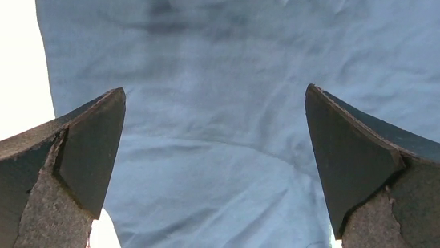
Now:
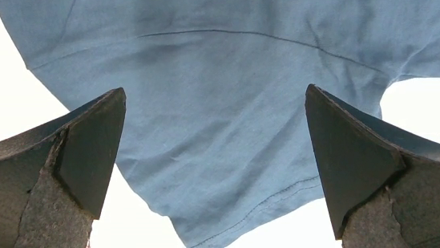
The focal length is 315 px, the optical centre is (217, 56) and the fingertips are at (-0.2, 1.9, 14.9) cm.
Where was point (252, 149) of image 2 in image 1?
[230, 232]
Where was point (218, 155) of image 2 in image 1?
[202, 235]
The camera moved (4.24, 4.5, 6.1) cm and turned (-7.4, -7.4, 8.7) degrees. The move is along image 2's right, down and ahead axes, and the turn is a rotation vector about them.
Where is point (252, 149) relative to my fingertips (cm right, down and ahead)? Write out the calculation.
Same point in image 1: (230, 232)
Lens distortion: small
Without the rotation = (230, 232) rotated by (7.4, 7.4, -8.7) degrees = (292, 178)
Disparity in x = 292 - 252 = 40 px
Pixels from centre = 292 - 217 = 75 px
Depth = (focal length * move right - pixels from centre * move ahead) / disparity = (315 * 4.24 - 75 * 6.1) / 40 = (1335.6 - 457.5) / 40 = 878.1 / 40 = 22.0 cm
Right of the camera = (x - centre x) * depth / focal length = (252 - 217) * 22.0 / 315 = 2.4 cm
Down from the camera = (y - centre y) * depth / focal length = (149 - 56) * 22.0 / 315 = 6.5 cm
From the fingertips = (right, down, depth) - fingertips = (2.4, 6.5, 22.0) - (-0.2, 1.9, 14.9) = (2.6, 4.6, 7.1) cm
Would the fingertips close on that exact spot? no
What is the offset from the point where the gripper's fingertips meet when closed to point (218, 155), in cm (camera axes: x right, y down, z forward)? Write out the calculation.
Same point in image 1: (202, 235)
Lens distortion: small
Without the rotation = (202, 235) rotated by (7.4, 7.4, -8.7) degrees = (265, 183)
Disparity in x = 265 - 218 = 47 px
Pixels from centre = 265 - 217 = 48 px
Depth = (focal length * move right - pixels from centre * move ahead) / disparity = (315 * 4.24 - 48 * 6.1) / 47 = (1335.6 - 292.8) / 47 = 1042.8 / 47 = 22.2 cm
Right of the camera = (x - centre x) * depth / focal length = (218 - 217) * 22.2 / 315 = 0.1 cm
Down from the camera = (y - centre y) * depth / focal length = (155 - 56) * 22.2 / 315 = 7.0 cm
From the fingertips = (right, down, depth) - fingertips = (0.1, 7.0, 22.2) - (-0.2, 1.9, 14.9) = (0.3, 5.1, 7.3) cm
Would the fingertips close on that exact spot? no
